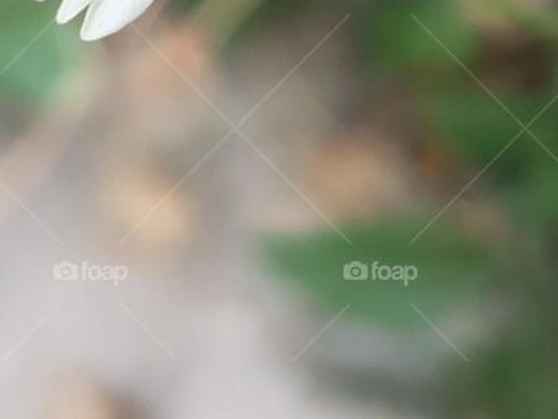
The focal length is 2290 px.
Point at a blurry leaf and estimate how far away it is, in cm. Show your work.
Position in the image: (390, 268)
Opposite edges: (271, 263), (503, 273)
Apparent size = sqrt((503 - 271)^2 + (273 - 263)^2) = 232 px
Real size: about 1.3 cm
Depth = focal length * real size / apparent size = 2290 * 1.3 / 232 = 12.8 cm
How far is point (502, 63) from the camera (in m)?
0.140
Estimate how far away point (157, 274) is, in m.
0.144
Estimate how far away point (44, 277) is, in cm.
14.5
